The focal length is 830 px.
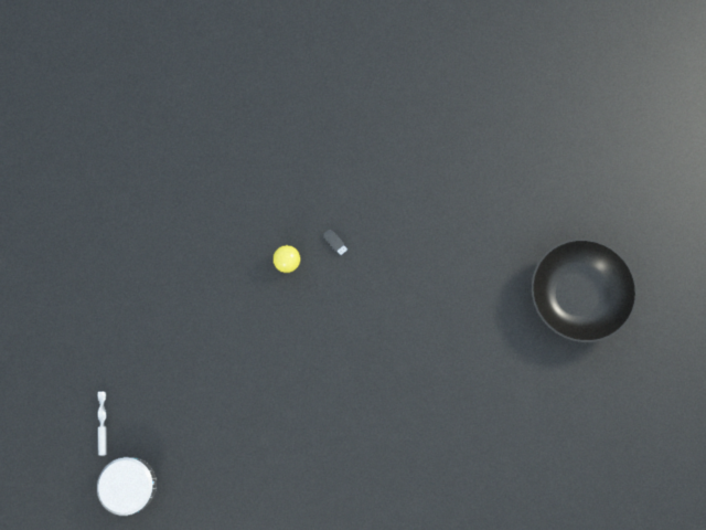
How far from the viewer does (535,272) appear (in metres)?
1.301

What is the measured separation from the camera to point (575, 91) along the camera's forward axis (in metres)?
1.408

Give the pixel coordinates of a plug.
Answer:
(334,242)

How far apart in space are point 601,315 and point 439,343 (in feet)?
0.860

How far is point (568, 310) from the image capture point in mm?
1331

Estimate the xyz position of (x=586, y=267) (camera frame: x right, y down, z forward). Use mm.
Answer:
(377, 4, 1342)

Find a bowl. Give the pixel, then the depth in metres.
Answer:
(584, 290), 1.337 metres

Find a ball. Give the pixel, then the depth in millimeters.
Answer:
(286, 258), 1320 millimeters

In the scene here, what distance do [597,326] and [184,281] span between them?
66.7cm

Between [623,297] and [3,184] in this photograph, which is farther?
[3,184]

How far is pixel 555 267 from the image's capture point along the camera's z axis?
4.384 ft

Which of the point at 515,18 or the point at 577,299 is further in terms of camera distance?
the point at 515,18

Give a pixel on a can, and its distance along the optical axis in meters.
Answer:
(126,486), 1.264 meters

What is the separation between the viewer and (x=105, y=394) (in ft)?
4.335

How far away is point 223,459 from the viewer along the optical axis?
51.28 inches

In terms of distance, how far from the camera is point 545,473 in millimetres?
1287

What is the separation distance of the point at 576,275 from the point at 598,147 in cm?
22.3

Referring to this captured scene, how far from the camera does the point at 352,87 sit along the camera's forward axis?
141.9 centimetres

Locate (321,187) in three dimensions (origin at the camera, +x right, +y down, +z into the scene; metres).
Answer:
(-0.052, -0.130, 1.386)

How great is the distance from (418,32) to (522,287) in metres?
0.475
